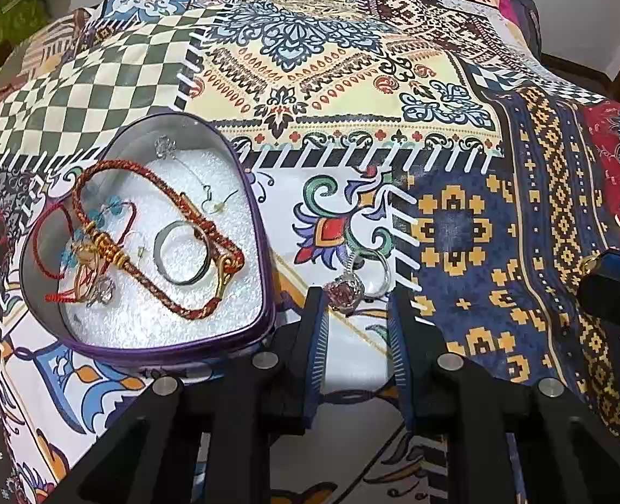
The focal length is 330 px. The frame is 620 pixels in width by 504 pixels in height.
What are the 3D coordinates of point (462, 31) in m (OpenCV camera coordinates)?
(0.223, -0.334, 0.387)

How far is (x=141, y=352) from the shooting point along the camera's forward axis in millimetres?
87

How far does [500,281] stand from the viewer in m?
0.140

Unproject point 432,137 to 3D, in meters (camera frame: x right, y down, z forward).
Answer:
(0.058, -0.054, 0.144)

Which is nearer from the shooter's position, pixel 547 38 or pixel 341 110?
pixel 341 110

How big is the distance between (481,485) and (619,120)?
297 millimetres

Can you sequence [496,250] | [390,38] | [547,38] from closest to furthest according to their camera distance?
[496,250] → [390,38] → [547,38]

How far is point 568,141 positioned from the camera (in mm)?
156

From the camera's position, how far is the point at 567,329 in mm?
123

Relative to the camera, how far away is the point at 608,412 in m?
0.102

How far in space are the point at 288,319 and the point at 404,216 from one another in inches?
2.72

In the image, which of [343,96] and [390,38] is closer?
[343,96]

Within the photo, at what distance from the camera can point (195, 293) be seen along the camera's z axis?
0.350 feet

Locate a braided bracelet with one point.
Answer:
(195, 244)

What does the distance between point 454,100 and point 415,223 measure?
3.35 inches

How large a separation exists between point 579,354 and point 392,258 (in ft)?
0.354

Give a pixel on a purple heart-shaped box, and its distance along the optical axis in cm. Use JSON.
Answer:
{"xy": [228, 345], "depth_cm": 9.2}

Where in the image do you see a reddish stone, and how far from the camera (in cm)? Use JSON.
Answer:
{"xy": [347, 288], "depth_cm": 13.3}

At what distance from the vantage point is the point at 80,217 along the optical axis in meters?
0.102

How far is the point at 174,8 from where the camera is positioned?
1.102 feet
